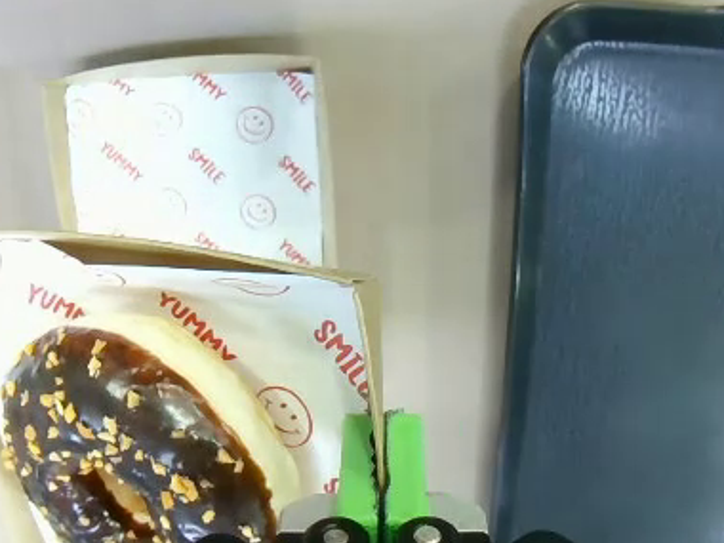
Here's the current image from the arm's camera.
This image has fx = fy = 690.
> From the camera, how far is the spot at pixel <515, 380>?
roughly 34.9 cm
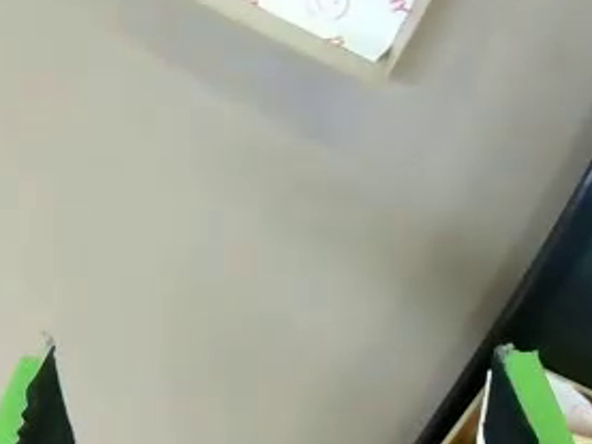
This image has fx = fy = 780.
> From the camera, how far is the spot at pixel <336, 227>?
roughly 33.0 cm
